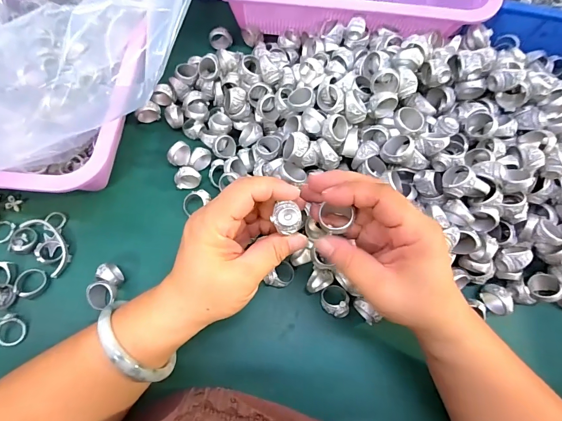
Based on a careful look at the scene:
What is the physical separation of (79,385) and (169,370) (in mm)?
59

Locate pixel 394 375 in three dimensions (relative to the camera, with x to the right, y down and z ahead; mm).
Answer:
(98, 144, 308)

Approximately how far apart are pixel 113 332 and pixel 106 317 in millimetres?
14

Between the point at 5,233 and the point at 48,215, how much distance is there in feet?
0.142

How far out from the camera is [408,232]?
22.3 cm

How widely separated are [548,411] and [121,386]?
11.49 inches

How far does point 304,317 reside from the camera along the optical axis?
0.320 meters

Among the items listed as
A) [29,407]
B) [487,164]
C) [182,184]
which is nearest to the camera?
[29,407]

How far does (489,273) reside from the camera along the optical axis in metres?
0.327

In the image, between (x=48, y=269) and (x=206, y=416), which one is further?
(x=48, y=269)

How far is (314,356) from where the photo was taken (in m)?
0.308

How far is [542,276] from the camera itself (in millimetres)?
327

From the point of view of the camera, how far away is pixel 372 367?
1.018 feet

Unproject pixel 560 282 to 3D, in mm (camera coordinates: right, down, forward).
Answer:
(244, 64, 320)

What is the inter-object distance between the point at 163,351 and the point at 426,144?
0.265m

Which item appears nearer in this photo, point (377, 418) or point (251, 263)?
point (251, 263)

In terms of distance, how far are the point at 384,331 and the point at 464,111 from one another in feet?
0.680

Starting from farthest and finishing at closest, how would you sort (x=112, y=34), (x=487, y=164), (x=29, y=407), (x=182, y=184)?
(x=182, y=184)
(x=487, y=164)
(x=112, y=34)
(x=29, y=407)

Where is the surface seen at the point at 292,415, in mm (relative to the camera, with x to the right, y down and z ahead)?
(9, 167, 281)

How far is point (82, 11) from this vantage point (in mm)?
246

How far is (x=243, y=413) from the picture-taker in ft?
0.791

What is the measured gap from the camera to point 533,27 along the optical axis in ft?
1.314

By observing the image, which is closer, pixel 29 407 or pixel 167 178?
pixel 29 407
